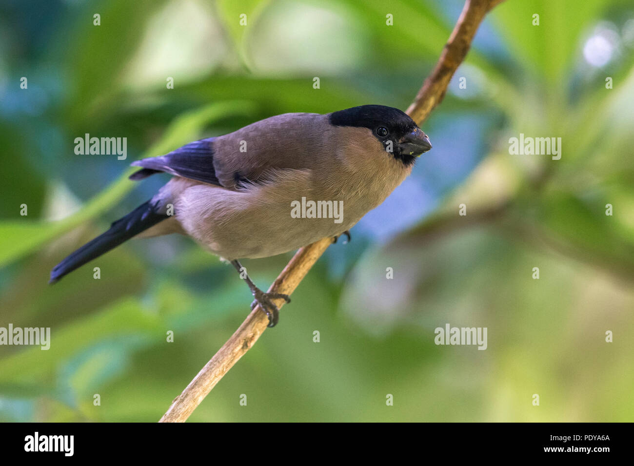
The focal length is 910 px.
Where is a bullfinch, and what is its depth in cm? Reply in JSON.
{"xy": [272, 184], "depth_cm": 32.7}
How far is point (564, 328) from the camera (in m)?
0.465
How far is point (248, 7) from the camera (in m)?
0.365
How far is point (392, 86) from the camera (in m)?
0.413
